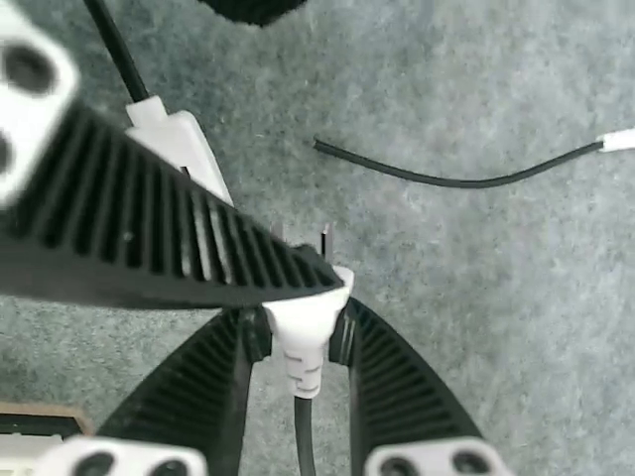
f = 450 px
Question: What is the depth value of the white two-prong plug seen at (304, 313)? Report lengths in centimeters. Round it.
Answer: 11

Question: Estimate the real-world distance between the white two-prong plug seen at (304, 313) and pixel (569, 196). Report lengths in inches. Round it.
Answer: 6

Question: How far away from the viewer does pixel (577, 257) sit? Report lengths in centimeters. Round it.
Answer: 21

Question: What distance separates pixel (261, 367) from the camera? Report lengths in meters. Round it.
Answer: 0.20

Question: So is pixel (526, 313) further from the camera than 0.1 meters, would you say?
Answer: Yes.

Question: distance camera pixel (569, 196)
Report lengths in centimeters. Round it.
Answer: 21

